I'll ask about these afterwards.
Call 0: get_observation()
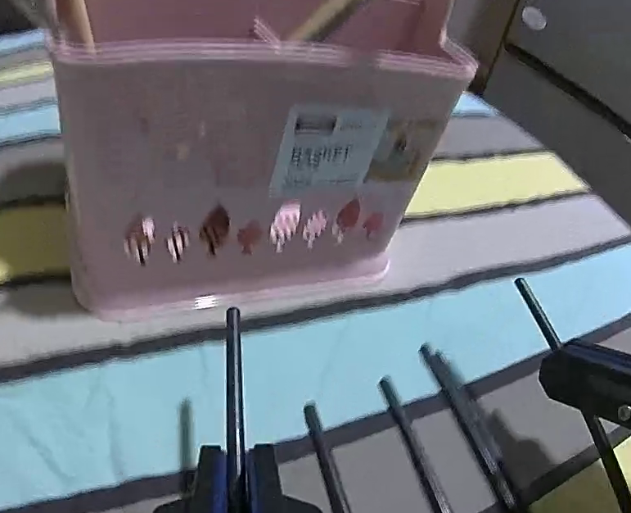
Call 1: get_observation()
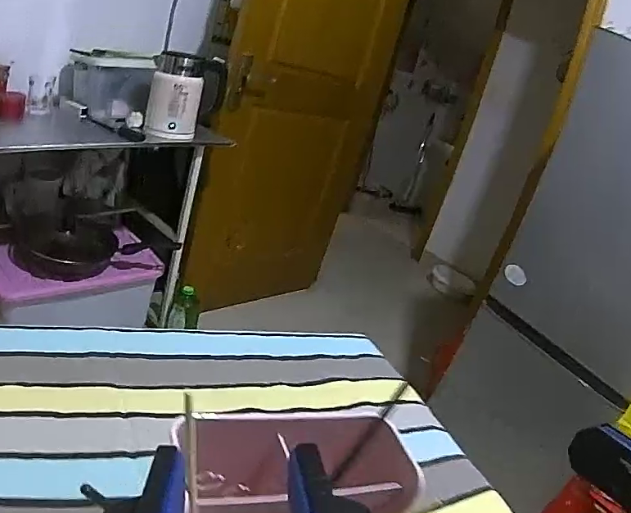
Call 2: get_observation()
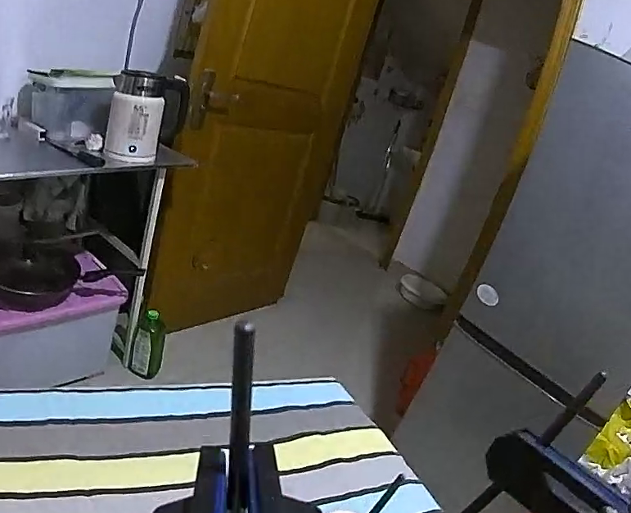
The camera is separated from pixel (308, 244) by 3221 millimetres.
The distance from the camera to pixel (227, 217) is 1803 millimetres.
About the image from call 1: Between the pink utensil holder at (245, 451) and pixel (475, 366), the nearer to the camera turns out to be the pink utensil holder at (245, 451).
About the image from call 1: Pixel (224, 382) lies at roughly 524 millimetres from the camera.
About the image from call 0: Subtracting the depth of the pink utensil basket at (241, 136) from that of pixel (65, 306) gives 26 millimetres.
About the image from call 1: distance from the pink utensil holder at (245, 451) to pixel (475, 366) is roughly 1132 millimetres
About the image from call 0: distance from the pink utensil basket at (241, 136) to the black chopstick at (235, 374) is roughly 73 millimetres
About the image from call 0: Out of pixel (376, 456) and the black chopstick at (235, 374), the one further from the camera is pixel (376, 456).
